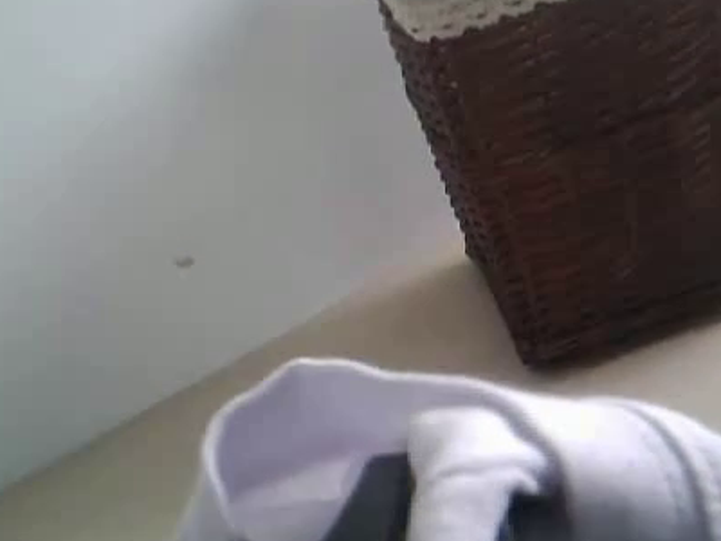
(1) Is it point (428, 226) or point (200, 150) that's closer to the camera?
Solution: point (200, 150)
